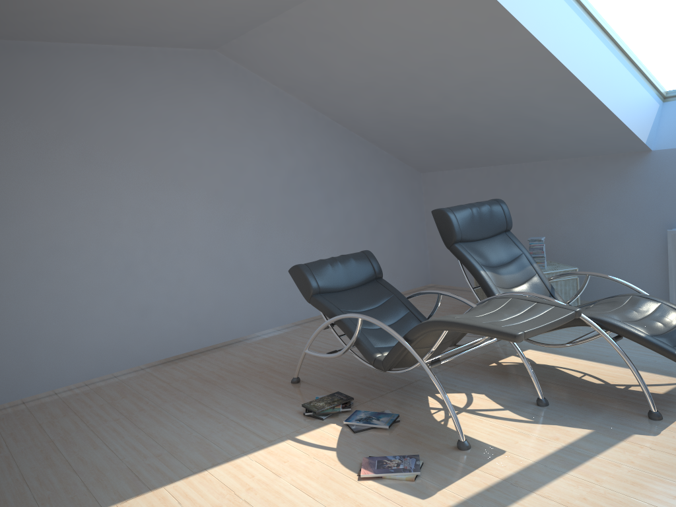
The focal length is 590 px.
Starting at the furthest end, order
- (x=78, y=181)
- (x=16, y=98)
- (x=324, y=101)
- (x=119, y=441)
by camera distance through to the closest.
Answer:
(x=324, y=101), (x=78, y=181), (x=16, y=98), (x=119, y=441)

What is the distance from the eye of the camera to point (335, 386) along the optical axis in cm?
446

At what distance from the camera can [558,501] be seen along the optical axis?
268 centimetres

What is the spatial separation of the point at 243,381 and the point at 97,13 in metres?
3.02

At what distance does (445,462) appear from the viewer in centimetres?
314

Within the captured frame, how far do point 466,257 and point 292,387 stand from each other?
1.67 m

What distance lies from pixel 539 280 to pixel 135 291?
11.6ft

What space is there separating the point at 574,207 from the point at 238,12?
375 centimetres

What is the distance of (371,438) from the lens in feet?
11.5

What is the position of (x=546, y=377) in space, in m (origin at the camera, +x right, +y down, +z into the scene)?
(1.49, 0.89, 4.19)

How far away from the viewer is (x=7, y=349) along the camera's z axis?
4.78m

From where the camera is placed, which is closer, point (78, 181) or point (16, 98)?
point (16, 98)

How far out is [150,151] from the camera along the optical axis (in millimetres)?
5425

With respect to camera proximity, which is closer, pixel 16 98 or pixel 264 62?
pixel 16 98

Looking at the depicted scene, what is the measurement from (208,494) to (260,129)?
3981mm

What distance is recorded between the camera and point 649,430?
3.25m

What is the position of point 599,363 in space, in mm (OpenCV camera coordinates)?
(1942, 816, 4344)

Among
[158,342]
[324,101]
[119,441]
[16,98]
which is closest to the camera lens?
[119,441]

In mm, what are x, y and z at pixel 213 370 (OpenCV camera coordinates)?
(-1106, 1035, 5202)

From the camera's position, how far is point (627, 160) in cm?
546

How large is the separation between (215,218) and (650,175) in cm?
411

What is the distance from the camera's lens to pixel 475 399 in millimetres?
3940
